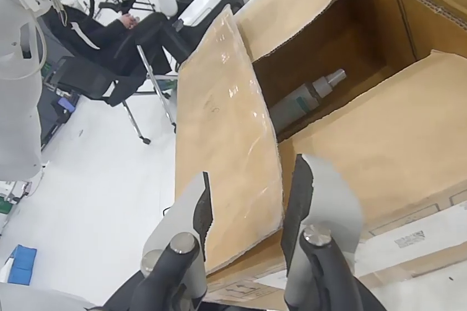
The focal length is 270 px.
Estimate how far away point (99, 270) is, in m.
1.84
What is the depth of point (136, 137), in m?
2.41
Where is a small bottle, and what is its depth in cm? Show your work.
Position in the image: (304, 100)
Edge pixels: (300, 86), (315, 108)
Apparent size = sqrt((315 - 300)^2 + (108 - 86)^2) = 27 px
Physical size: about 3.6 cm
Distance from the camera = focal length * physical size / apparent size = 270 * 3.6 / 27 = 36.0 cm
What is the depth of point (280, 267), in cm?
16.3
